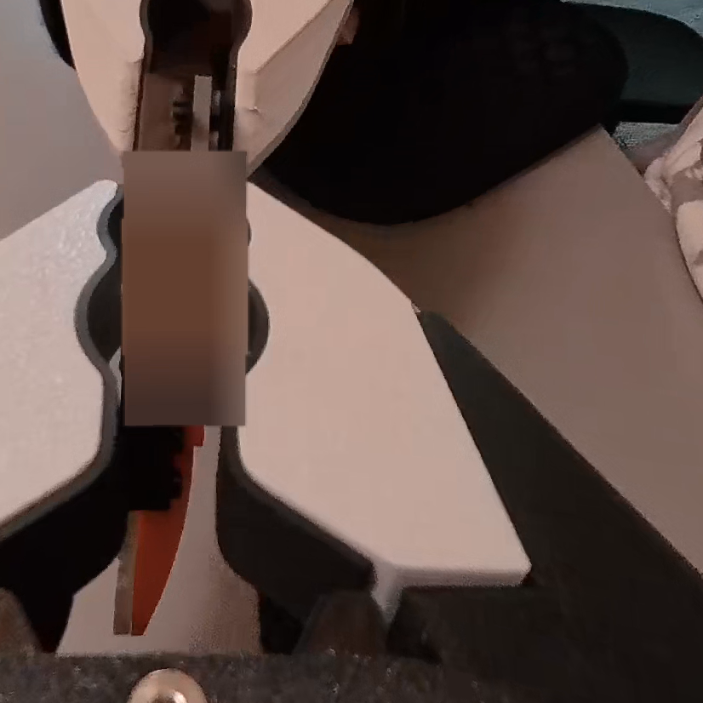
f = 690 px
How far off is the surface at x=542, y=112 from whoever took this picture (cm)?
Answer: 29.9 centimeters
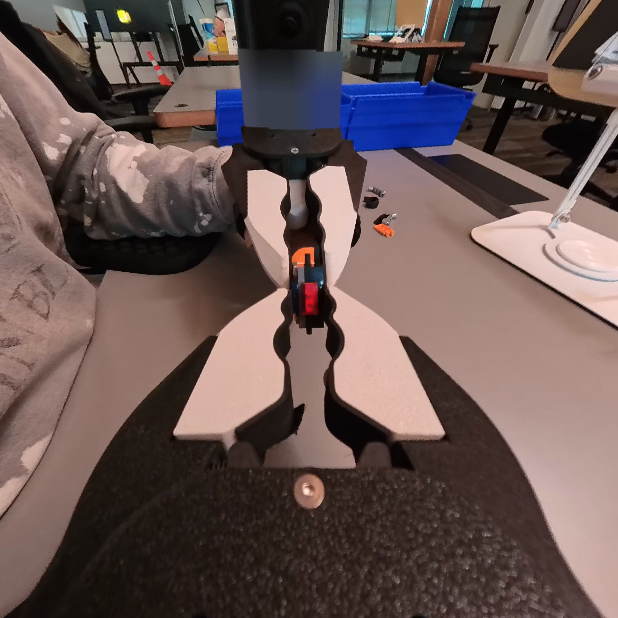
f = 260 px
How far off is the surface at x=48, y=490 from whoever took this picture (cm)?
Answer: 16.6 centimeters
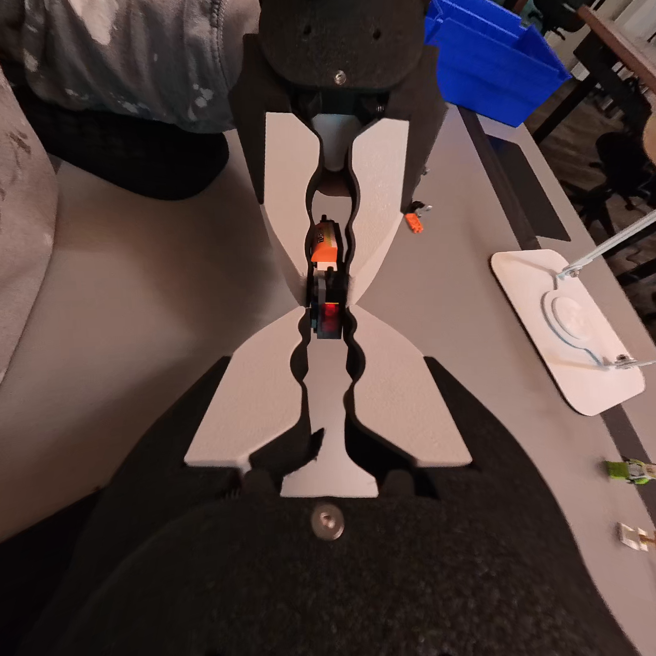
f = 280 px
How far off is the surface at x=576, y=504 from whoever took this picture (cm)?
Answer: 26.4 centimeters
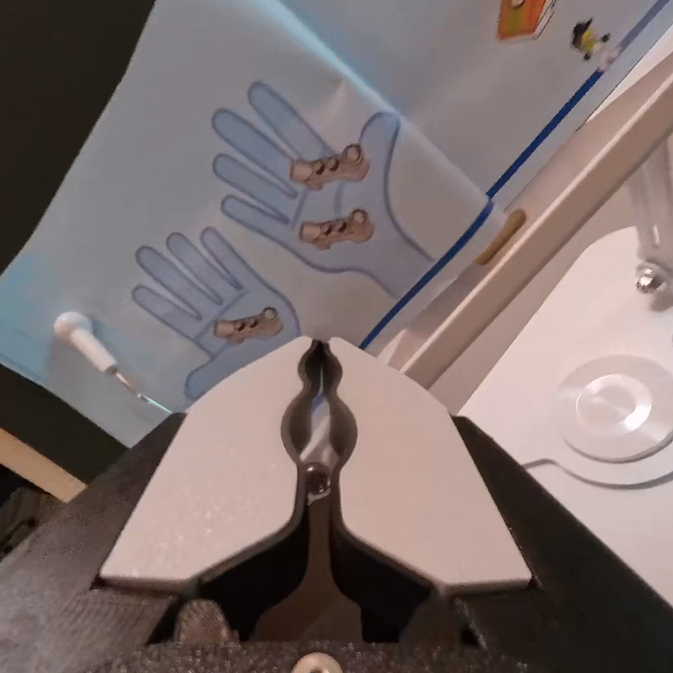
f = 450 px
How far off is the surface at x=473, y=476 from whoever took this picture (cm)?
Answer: 8.0 centimeters
